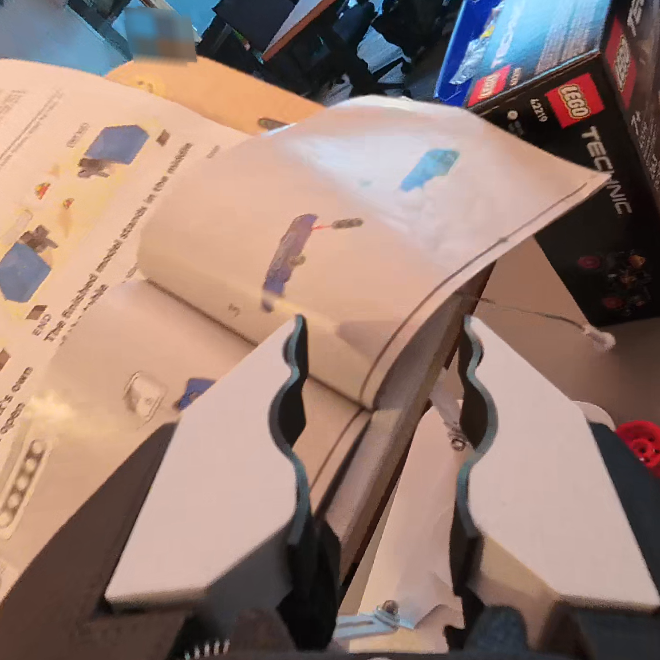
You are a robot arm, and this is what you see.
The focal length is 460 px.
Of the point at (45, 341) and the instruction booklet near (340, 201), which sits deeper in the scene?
The point at (45, 341)
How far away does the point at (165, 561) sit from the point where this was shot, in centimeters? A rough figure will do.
7cm
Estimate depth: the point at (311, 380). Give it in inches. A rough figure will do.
7in
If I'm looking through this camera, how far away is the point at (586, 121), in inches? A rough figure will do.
8in
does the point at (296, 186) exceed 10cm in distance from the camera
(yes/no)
Yes
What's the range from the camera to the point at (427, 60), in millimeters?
2984mm
